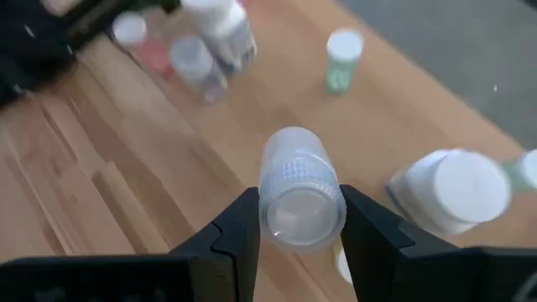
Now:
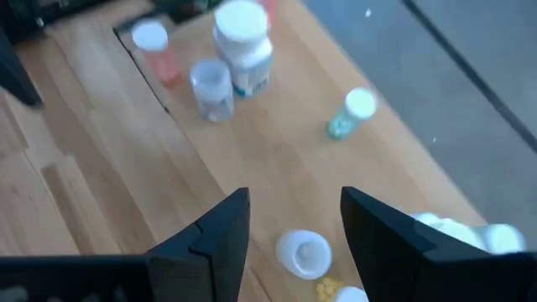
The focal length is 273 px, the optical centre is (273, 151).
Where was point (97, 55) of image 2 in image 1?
[118, 69]
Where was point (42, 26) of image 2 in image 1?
[72, 54]
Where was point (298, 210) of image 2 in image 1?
hidden
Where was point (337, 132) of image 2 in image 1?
[335, 86]
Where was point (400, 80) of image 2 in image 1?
[442, 29]
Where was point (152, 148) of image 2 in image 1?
[177, 142]
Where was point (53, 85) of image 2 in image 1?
[88, 104]
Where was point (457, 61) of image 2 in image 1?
out of view
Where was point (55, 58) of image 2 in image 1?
[86, 79]
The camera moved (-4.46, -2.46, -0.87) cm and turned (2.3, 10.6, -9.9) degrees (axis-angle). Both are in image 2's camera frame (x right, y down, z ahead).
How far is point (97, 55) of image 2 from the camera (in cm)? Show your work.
In image 1: (118, 69)
Lens distortion: small
Without the rotation = (118, 69) rotated by (-2.3, -10.6, 9.9) degrees = (64, 38)
Parallax in x = 64 - 97 = -33 px
Pixels from centre = 64 - 273 = -209 px
Depth = (focal length * move right - pixels from centre * move ahead) / parallax = (273 * (-4.46) - (-209) * (-0.87)) / (-33) = (-1217.58 - 181.83) / (-33) = -1399.41 / (-33) = 42.4 cm
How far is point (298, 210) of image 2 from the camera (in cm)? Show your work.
In image 1: hidden, so can't triangulate
Depth ~ 25.5 cm
